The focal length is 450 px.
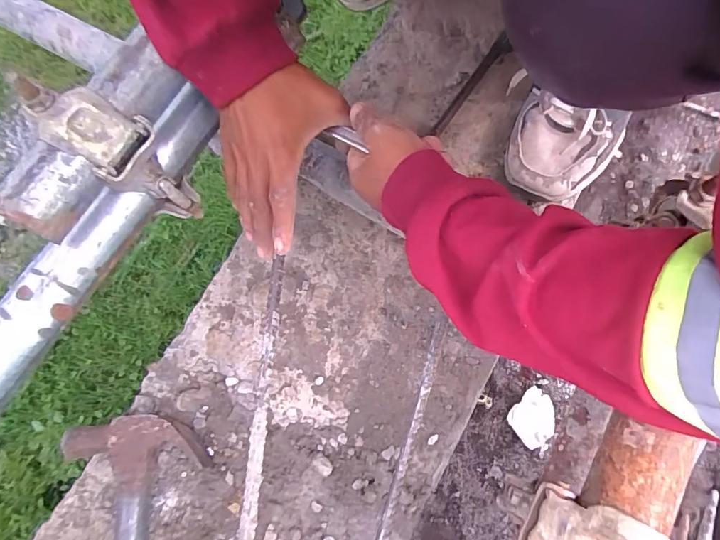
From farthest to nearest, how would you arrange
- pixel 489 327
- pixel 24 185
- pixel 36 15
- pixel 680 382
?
pixel 36 15 → pixel 24 185 → pixel 489 327 → pixel 680 382

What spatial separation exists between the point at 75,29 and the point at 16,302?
323mm

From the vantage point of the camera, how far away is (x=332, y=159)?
450 mm

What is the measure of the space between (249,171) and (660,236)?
292 millimetres

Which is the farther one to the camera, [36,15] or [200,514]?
[36,15]

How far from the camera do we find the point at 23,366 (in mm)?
381

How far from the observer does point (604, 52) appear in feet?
0.518

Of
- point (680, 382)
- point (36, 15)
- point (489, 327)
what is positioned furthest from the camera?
point (36, 15)

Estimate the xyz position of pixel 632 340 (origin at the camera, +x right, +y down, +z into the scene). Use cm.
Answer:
(11.9, 3.1, 18.6)

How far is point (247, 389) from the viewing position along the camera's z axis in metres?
0.451

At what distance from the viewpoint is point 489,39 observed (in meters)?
0.522

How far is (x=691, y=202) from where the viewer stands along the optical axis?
268mm

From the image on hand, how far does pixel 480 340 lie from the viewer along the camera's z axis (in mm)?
294

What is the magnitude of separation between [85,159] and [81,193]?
0.96 inches

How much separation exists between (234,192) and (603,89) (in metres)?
0.297

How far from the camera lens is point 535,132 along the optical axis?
43.9cm

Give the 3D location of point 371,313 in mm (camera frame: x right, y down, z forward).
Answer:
(13, 44, 457)

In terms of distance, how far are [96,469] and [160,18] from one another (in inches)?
15.92

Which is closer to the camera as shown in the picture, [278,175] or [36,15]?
[278,175]

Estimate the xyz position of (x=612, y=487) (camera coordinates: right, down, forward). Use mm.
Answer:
(138, 119, 234)

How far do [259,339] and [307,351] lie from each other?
52mm

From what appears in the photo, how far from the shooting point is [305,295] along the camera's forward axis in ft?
1.562

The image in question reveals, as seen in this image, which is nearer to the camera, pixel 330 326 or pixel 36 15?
pixel 330 326
